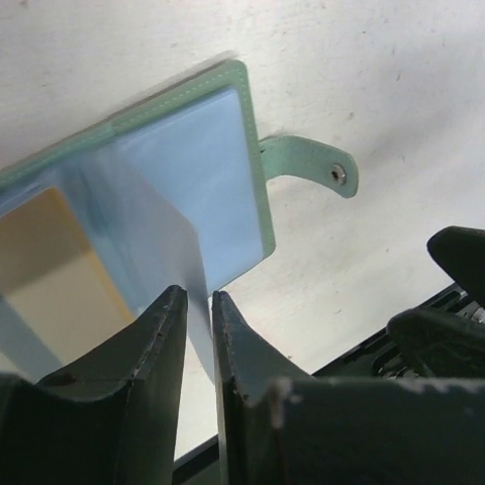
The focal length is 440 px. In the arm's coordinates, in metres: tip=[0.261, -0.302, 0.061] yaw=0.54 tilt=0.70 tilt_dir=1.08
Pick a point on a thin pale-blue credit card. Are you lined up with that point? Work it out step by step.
Thin pale-blue credit card: at (171, 227)
Spot straight below the gripper: (173, 275)
Error right in the image ≈ 0.002 m
Error up in the image ≈ 0.019 m
Image right, in the arm's axes = (cos(yaw), sin(yaw)) = (cos(0.54), sin(0.54)) = (0.858, 0.514)
Image up, in the arm's axes = (-sin(yaw), cos(yaw)) = (-0.514, 0.858)
Move = error right · image right + error up · image up = 0.002 · (0.858, 0.514) + 0.019 · (-0.514, 0.858) = (-0.008, 0.017) m
Target = tip + move = (0.261, -0.302) + (-0.008, 0.017) = (0.253, -0.285) m
Distance to move = √((-0.008)² + 0.017²) = 0.019 m
Lined up (within 0.02 m)? 0.019 < 0.02, so yes
